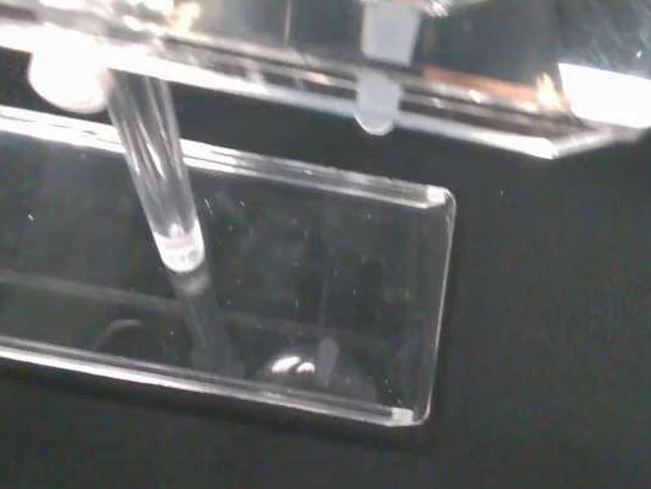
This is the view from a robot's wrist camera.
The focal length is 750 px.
Looking at this photo, what's the depth of pixel (65, 441), in cm?
26.3 cm
Is pixel (561, 218) at a shallower depth than pixel (624, 483)?
nope
i need the depth for pixel (324, 333)
Report lengths in cm.
28.3 cm
Looking at this photo, is pixel (630, 17) or pixel (127, 484) farther from where the picture was taken?
pixel (127, 484)
Depth estimate for pixel (310, 283), please. Report lengths in cm.
29.1 cm
